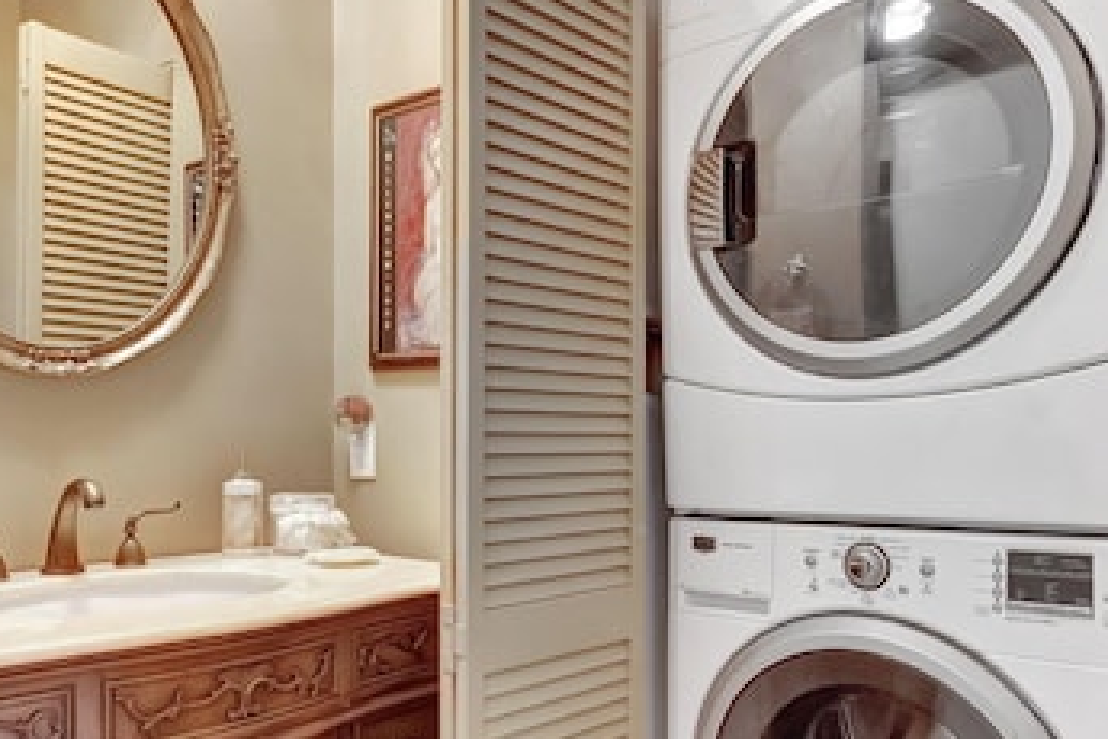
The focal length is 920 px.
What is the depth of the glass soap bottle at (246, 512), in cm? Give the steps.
Edge pixels: (243, 471), (243, 552)
Actual span ≈ 16.4 cm
Span in the image = 552 - 471 = 81 px
Depth = focal length × actual span / span in the image = 920 × 16.4 / 81 = 186.3 cm
